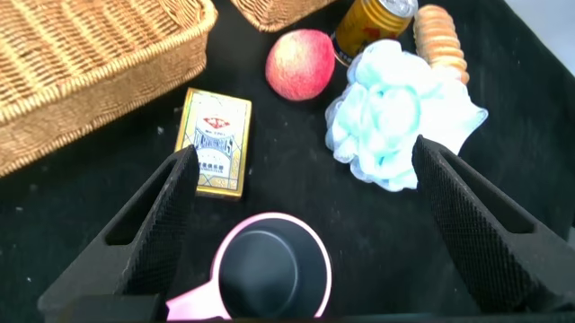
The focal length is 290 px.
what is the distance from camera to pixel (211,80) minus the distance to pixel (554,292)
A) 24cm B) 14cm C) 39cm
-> A
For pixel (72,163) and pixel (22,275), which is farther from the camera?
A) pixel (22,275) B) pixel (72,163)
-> B
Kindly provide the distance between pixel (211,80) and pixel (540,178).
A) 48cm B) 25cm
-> A
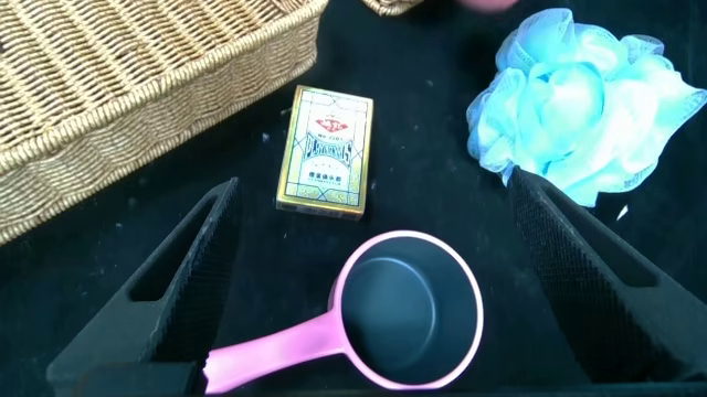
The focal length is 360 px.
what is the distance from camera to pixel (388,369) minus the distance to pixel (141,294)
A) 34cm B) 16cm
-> B
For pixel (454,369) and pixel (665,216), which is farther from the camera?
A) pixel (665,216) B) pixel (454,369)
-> A
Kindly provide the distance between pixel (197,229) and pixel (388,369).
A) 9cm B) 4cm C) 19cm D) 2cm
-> C
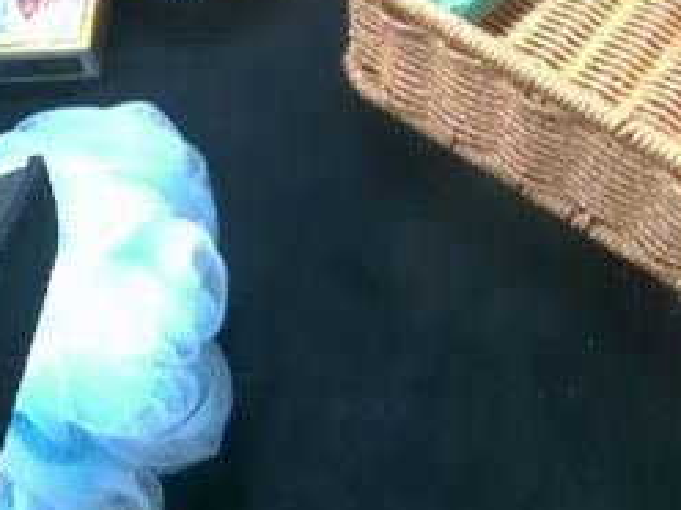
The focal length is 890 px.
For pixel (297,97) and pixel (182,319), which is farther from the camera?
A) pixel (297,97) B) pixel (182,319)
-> A
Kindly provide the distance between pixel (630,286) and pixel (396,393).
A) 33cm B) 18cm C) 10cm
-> C
